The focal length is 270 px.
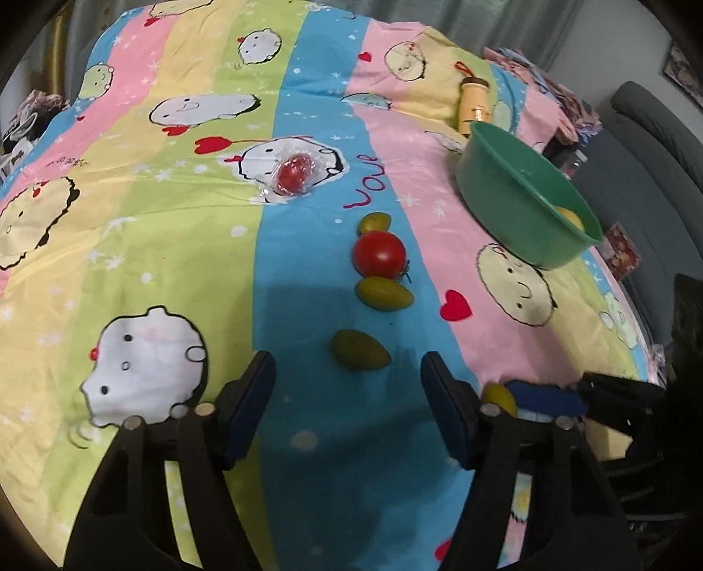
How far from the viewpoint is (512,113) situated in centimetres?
50.4

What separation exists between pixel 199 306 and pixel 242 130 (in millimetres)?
224

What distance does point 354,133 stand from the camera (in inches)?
11.85

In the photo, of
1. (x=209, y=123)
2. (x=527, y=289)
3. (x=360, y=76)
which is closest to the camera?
(x=527, y=289)

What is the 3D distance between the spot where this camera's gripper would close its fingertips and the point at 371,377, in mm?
14

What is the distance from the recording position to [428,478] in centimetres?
10.2

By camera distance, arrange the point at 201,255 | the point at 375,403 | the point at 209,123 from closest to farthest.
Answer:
the point at 375,403 < the point at 201,255 < the point at 209,123

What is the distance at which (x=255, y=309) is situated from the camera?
13.8 cm

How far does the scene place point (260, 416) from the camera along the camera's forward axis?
0.086 m

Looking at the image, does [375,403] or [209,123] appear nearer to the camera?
[375,403]

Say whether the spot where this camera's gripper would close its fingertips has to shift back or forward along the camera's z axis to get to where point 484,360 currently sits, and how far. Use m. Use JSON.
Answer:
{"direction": "forward", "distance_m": 0.023}

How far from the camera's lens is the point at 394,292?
15.4 cm

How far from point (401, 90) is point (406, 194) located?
1.126 feet

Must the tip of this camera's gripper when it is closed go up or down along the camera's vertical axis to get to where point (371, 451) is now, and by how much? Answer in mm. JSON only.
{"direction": "down", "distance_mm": 41}

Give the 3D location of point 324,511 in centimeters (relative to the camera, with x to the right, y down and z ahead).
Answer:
(-1.2, 9.6, 8.5)

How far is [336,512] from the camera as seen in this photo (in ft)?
0.280

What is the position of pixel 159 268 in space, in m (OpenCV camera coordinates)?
(-0.117, -0.011, 0.133)

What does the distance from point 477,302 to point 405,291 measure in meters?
0.067

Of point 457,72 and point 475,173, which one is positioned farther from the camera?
point 457,72

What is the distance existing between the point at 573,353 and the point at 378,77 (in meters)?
0.523

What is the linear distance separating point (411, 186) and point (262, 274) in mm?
181

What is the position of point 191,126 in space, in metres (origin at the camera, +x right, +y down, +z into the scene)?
(-0.190, -0.190, 0.235)

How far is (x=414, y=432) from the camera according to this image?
0.381 feet

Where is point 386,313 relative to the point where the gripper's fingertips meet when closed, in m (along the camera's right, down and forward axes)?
(0.020, -0.019, 0.027)

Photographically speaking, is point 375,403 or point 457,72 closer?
point 375,403

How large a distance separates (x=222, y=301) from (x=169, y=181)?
0.435 ft

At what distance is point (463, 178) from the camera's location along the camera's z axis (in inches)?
10.05
